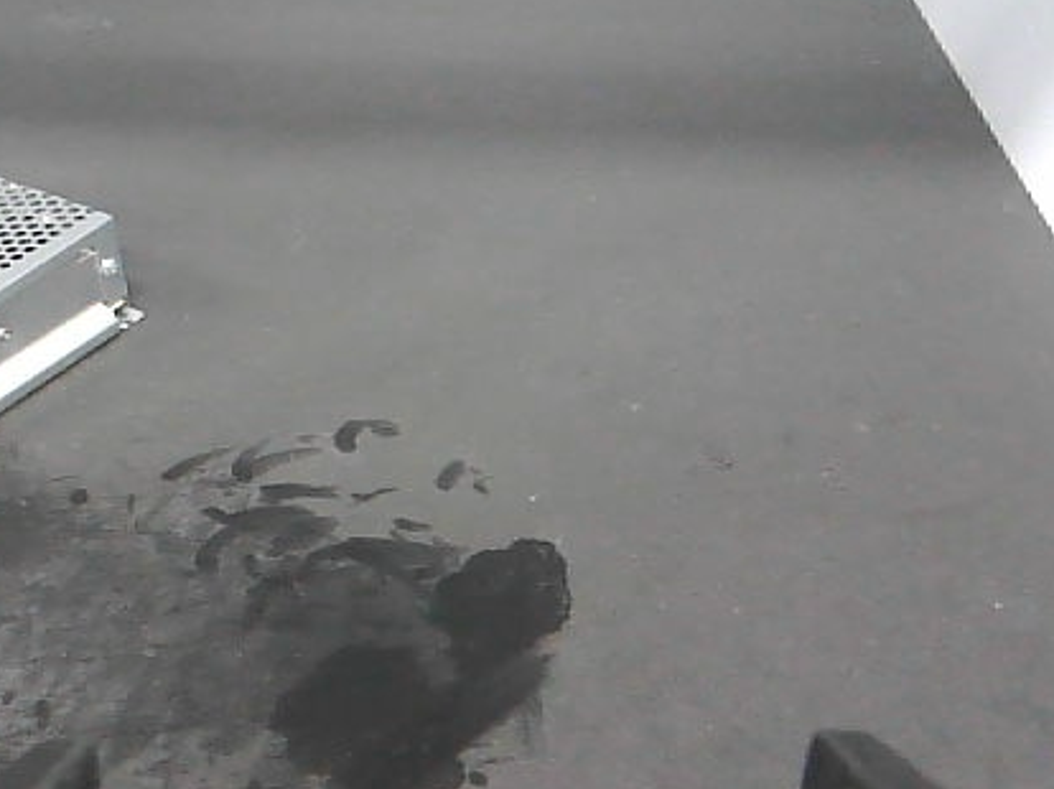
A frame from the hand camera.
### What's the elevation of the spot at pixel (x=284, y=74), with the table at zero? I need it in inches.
around 0.0 inches

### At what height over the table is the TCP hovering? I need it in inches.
around 6.2 inches

